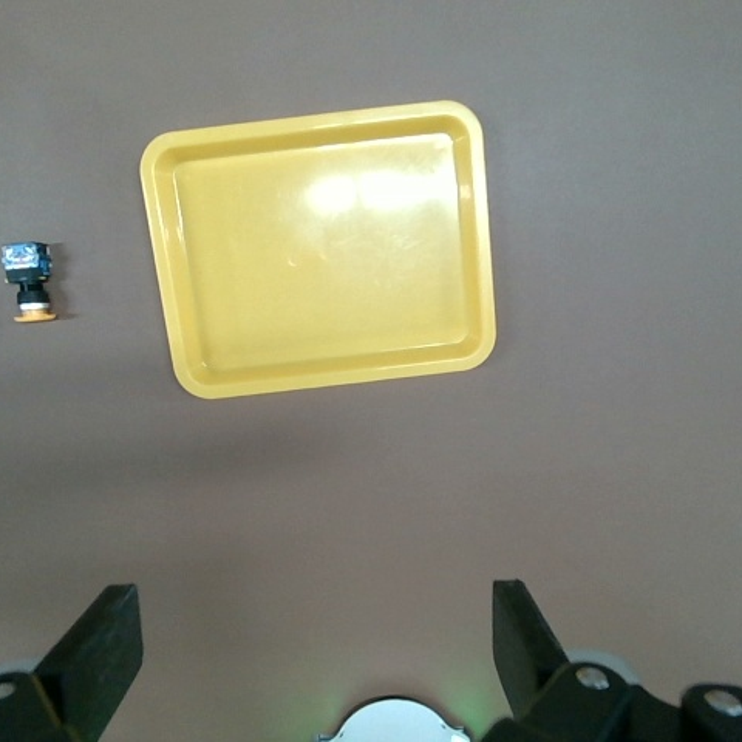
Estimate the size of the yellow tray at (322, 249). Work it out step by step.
Actual size ≈ 33.6 cm
Opposite edges: (156, 270), (489, 231)
Apparent size = √((489 - 156)² + (270 - 231)²) = 335 px
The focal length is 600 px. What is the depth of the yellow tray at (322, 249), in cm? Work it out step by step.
Depth = focal length · actual size / apparent size = 600 · 33.6 / 335 = 60.2 cm
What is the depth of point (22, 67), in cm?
58.2
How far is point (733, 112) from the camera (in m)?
0.591
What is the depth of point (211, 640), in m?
0.709
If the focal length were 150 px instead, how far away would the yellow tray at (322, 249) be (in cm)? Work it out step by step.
Depth = focal length · actual size / apparent size = 150 · 33.6 / 335 = 15.0 cm
